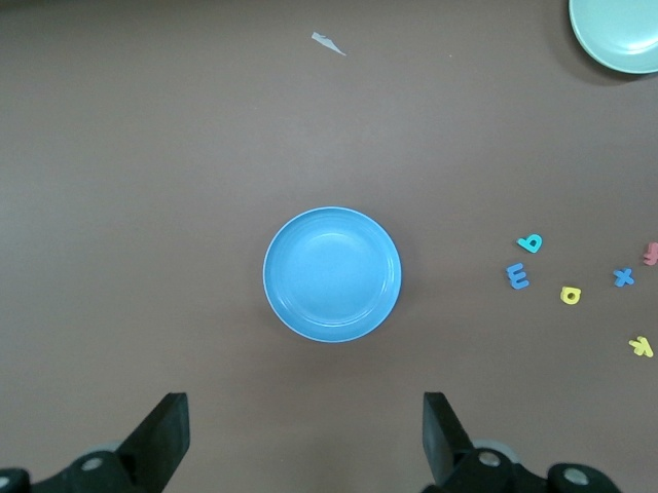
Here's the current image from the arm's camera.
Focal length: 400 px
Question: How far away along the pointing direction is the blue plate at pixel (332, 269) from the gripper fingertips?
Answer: About 42.7 centimetres

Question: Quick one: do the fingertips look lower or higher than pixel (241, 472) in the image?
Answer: Higher

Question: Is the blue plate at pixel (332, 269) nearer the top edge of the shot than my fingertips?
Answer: Yes

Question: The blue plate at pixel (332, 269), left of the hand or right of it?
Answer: Right

